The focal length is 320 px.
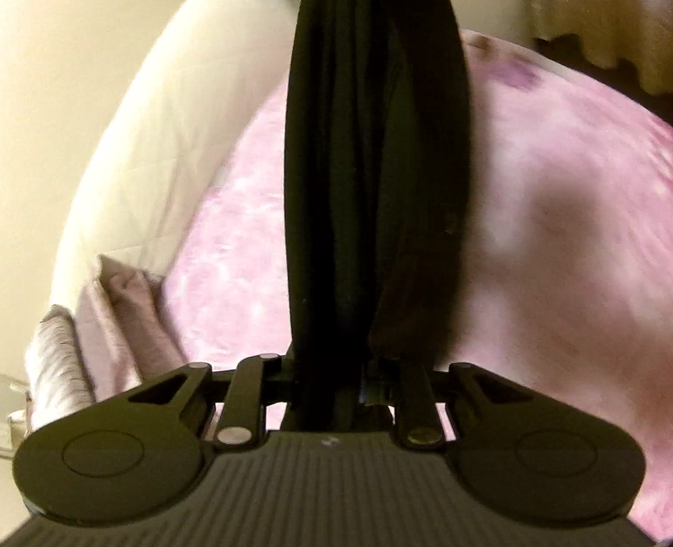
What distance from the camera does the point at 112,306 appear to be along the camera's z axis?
1.879 ft

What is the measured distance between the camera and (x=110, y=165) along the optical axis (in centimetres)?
51.5

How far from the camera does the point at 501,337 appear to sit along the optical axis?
9.82 inches

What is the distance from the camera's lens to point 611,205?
19.9 cm

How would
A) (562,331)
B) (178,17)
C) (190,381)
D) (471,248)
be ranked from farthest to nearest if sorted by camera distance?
(178,17), (471,248), (562,331), (190,381)

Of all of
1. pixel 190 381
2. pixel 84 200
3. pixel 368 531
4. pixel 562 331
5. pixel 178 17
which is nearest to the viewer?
pixel 368 531

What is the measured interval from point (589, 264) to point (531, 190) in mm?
86

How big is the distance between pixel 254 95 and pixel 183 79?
152 mm

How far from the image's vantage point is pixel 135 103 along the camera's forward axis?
1.586 ft

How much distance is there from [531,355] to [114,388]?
58.5 cm

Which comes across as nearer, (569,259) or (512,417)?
(512,417)

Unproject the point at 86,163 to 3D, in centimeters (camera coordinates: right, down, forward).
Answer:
(-61.6, -27.2, 58.8)

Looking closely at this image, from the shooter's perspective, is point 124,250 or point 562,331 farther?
point 124,250

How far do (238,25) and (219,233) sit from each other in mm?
422

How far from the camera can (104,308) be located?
52.6 centimetres

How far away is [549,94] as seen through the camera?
0.804 ft

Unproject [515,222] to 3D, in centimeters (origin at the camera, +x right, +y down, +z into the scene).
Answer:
(16.2, -4.6, 25.9)

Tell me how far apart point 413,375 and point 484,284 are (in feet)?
0.671

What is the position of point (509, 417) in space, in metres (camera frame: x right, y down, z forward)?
(0.040, 0.033, 0.062)

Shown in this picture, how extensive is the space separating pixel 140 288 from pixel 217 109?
42.5cm

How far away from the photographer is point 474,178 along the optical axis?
0.289 meters

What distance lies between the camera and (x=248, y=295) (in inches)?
18.89
